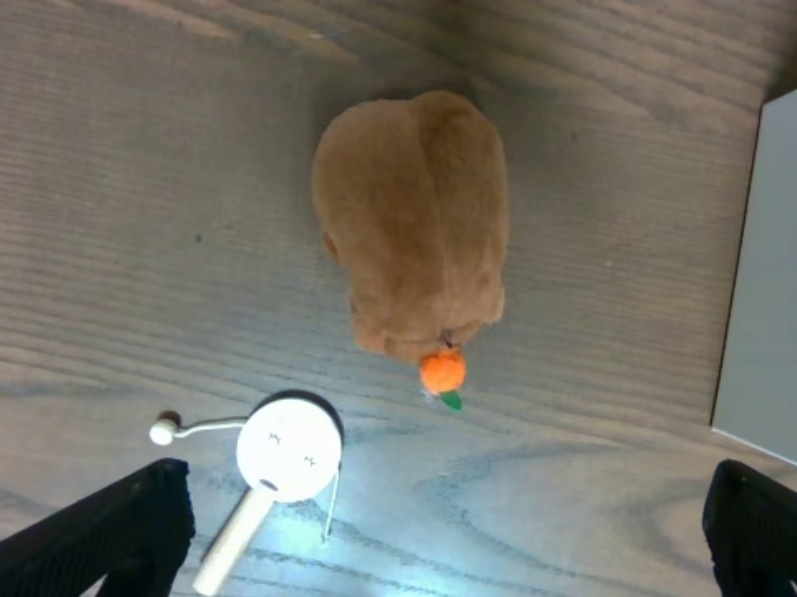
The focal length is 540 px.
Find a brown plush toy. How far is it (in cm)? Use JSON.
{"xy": [409, 171], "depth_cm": 19.6}
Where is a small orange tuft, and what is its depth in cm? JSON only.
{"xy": [442, 365], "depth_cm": 23.4}
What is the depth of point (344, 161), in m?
0.208
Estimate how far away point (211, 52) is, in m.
0.269
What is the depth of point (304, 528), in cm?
27.7
